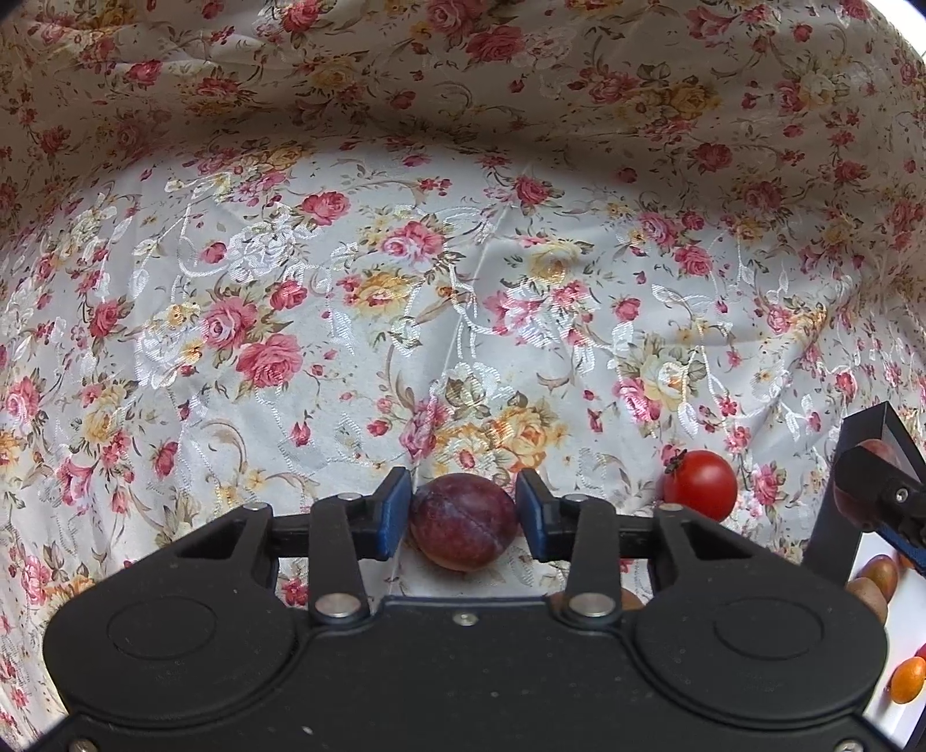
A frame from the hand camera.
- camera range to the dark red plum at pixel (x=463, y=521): 12.8 cm.
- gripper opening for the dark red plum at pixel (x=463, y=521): 3.4 cm.
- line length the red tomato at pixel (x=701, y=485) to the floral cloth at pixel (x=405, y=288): 15.5 cm.
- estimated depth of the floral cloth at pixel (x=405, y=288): 19.2 cm.
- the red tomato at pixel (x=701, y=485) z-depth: 15.6 cm.
